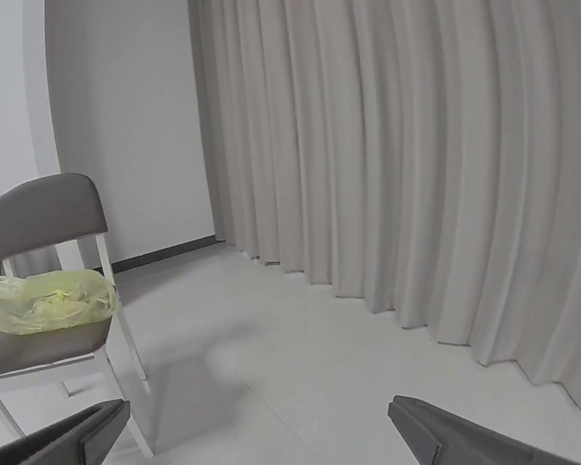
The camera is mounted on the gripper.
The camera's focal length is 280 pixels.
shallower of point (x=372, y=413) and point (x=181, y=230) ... point (x=372, y=413)
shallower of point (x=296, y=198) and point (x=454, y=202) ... point (x=454, y=202)
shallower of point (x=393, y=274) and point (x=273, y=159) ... point (x=393, y=274)
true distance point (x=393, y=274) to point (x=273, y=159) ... 0.93 m
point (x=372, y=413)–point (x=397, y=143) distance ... 0.99 m
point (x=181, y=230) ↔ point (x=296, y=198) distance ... 1.17 m
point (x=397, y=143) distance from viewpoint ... 1.11 m
